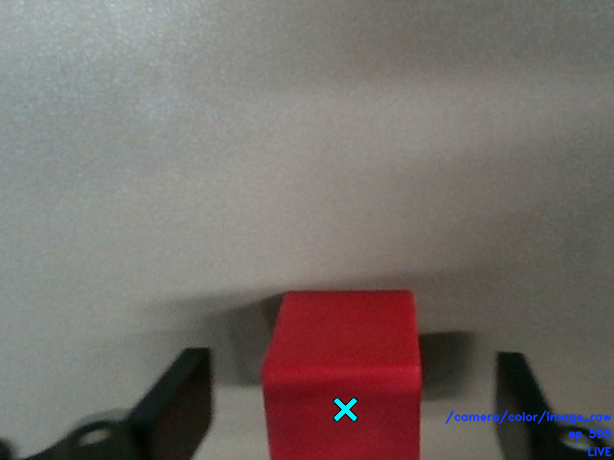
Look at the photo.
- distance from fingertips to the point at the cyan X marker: 3.6 cm
